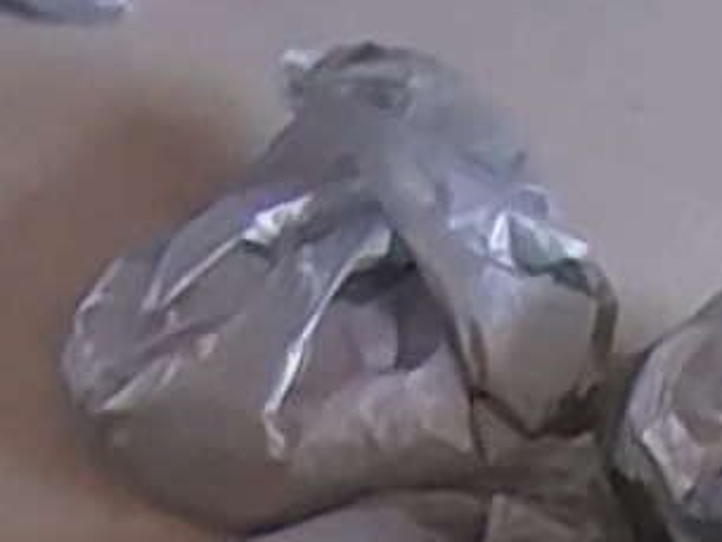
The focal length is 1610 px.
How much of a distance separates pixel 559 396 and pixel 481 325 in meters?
0.10

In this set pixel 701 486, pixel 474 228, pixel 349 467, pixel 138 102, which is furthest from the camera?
pixel 138 102

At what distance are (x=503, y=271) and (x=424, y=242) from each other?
0.08 m

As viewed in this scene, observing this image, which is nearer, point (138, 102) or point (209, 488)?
point (209, 488)

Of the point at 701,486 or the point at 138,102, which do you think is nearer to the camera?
the point at 701,486

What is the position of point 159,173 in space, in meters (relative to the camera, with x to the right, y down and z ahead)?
(-0.190, -0.092, 1.524)

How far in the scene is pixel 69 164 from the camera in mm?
1589

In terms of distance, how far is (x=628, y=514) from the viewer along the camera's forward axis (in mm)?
1242

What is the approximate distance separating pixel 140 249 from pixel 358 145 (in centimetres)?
22.2

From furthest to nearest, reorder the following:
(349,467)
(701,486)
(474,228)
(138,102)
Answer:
(138,102)
(474,228)
(349,467)
(701,486)

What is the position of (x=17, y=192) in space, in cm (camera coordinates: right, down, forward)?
(-34.0, -7.7, 159.4)

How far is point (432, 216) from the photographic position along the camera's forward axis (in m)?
1.42

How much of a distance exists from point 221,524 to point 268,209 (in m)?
0.30

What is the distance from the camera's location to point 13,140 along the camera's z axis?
1.63 m

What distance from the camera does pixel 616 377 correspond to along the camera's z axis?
1.38 meters

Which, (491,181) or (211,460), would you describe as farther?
(491,181)

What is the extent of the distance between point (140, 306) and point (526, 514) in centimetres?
38.8

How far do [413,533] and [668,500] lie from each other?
20.0 cm

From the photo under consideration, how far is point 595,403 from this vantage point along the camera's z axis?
1349 millimetres

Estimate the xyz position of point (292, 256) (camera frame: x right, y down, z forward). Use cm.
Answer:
(-5.9, -1.2, 137.5)

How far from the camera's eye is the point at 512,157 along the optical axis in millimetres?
1535

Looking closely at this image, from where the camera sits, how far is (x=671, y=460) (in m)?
1.24

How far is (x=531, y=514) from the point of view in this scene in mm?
1209
